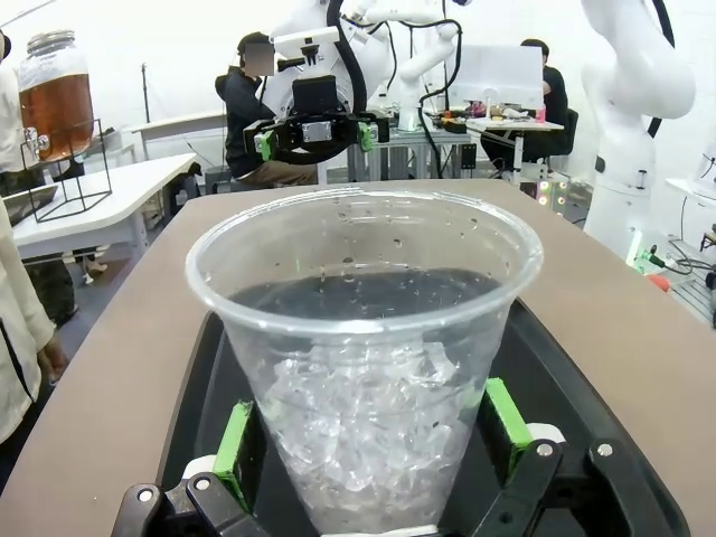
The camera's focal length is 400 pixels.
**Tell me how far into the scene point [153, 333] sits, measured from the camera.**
That's 320 millimetres.

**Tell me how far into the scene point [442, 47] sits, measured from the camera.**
That's 1909 millimetres.

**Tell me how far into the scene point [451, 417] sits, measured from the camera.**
That's 99 millimetres.

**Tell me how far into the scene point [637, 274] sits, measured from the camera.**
That's 403 millimetres.

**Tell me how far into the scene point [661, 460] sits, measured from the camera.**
That's 192 millimetres.

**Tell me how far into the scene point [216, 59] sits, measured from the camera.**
That's 3092 millimetres.

